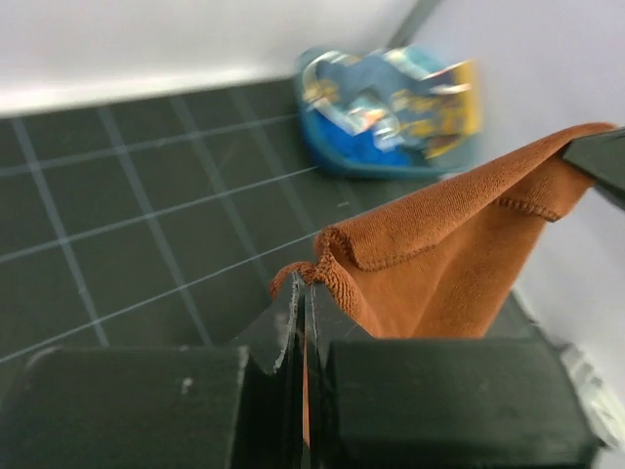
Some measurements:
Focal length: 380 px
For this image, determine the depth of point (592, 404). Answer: That's 703 mm.
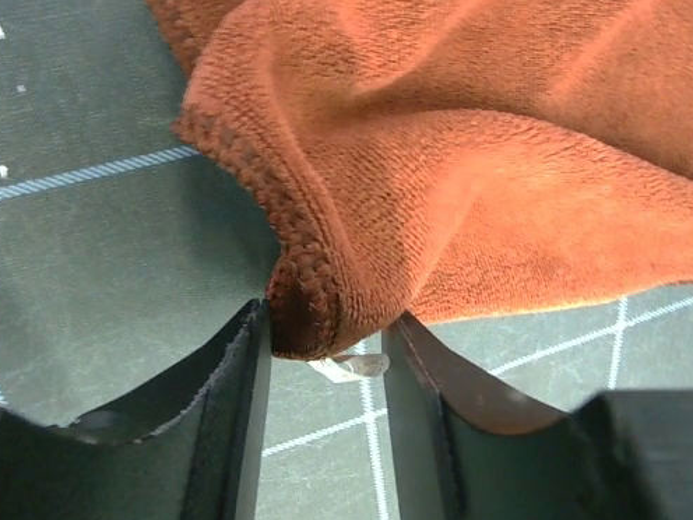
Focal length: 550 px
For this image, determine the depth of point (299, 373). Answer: That's 179 mm.
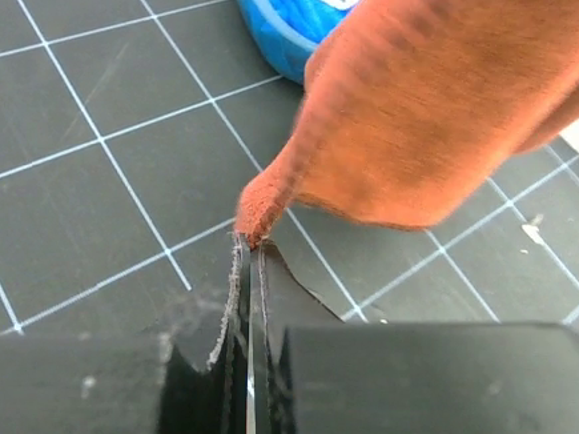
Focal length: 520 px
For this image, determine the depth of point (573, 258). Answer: That's 503 mm.
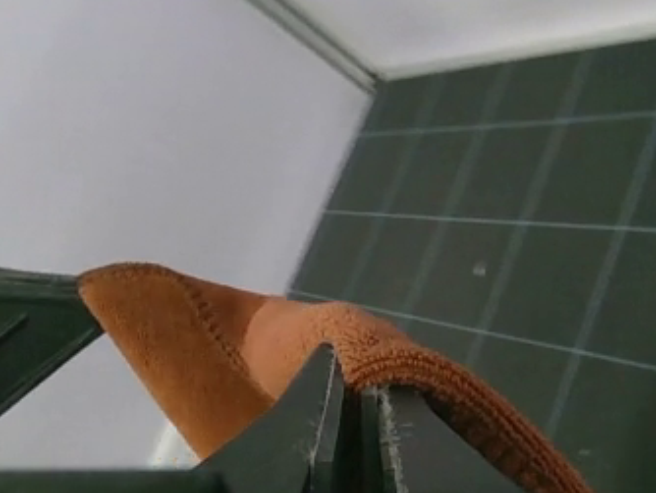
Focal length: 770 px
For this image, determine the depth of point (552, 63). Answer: That's 766 mm.
